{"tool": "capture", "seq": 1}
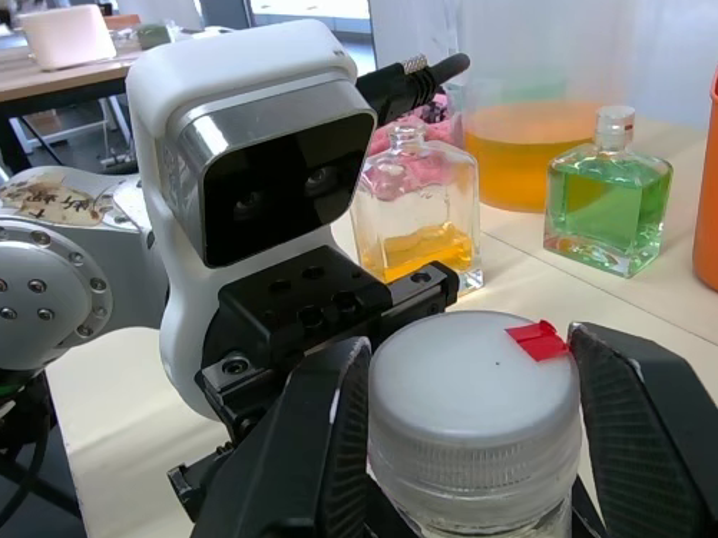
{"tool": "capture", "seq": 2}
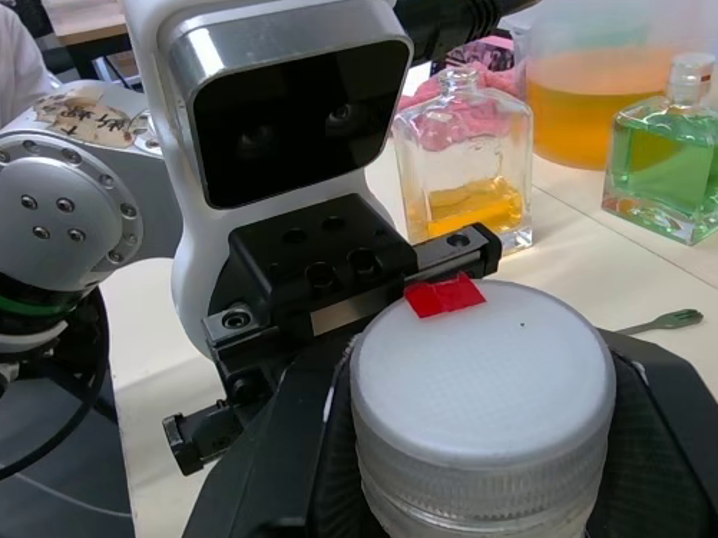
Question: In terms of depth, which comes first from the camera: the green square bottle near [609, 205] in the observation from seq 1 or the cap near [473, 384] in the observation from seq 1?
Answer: That's the cap.

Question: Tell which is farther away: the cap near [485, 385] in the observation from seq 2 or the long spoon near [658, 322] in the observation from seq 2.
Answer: Looks like the long spoon.

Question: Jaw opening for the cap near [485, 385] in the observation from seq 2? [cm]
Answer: About 3.4 cm, judging by the image.

